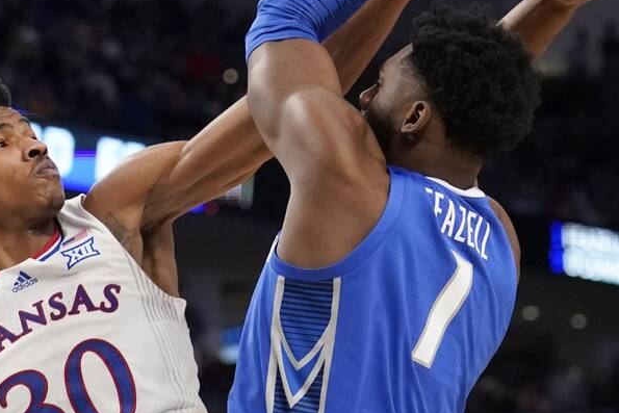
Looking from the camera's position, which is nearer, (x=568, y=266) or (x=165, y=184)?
(x=165, y=184)

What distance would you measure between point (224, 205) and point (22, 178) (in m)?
18.5

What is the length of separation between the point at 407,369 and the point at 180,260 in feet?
73.8

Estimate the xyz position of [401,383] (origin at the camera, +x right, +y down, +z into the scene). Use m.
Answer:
(0.18, 0.35, 3.70)

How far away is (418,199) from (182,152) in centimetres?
104

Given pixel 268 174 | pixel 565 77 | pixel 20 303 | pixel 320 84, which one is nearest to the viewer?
pixel 320 84

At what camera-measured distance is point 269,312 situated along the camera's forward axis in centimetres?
374

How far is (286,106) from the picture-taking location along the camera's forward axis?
3696 mm

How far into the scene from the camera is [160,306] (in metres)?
4.53

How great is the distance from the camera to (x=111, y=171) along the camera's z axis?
4.73 m

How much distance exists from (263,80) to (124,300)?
91 cm

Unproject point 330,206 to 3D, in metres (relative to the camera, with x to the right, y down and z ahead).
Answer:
(0.04, 0.00, 3.63)

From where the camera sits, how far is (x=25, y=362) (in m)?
4.32

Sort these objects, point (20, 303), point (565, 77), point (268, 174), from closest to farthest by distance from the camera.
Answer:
point (20, 303), point (268, 174), point (565, 77)

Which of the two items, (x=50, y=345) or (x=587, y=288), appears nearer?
(x=50, y=345)

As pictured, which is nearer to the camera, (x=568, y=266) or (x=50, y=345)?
(x=50, y=345)

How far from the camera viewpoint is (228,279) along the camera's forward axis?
2720cm

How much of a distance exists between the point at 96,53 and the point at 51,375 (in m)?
19.6

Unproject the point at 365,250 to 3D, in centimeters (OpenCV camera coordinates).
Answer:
(11, 9, 365)

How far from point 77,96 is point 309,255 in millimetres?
18969

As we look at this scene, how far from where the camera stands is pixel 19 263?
178 inches

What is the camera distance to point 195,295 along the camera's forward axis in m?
25.4

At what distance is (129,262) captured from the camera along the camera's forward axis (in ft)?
14.9
